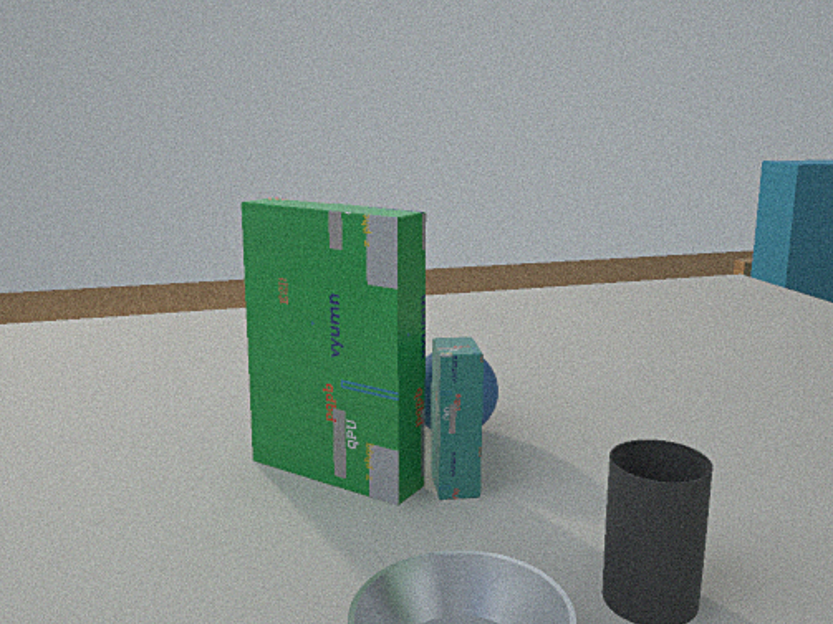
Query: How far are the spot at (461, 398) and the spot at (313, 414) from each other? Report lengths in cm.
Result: 10.0 centimetres
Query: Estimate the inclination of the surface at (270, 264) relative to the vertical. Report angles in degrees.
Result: 0°
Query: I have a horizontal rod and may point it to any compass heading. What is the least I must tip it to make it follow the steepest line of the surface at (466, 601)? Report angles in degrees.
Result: 53°
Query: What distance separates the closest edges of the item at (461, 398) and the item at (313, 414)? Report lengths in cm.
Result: 0.7 centimetres
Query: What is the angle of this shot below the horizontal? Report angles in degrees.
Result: 15°
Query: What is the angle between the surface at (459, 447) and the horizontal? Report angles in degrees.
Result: 90°
